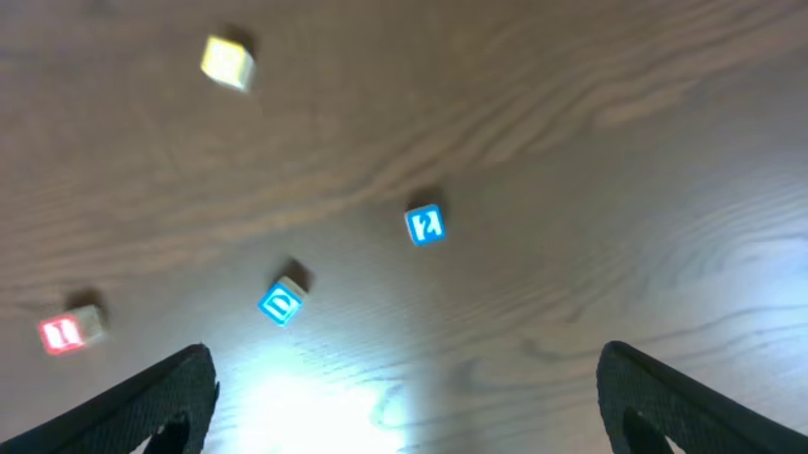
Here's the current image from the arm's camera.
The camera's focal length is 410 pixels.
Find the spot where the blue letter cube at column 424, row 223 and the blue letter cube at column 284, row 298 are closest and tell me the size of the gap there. About 111 millimetres.
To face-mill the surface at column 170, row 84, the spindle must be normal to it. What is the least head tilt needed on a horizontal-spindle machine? About 90°.
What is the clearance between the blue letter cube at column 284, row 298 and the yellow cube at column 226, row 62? About 176 millimetres.
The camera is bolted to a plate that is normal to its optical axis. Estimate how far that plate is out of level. About 6°.
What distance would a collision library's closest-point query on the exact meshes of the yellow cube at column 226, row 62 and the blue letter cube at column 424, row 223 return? About 185 millimetres.
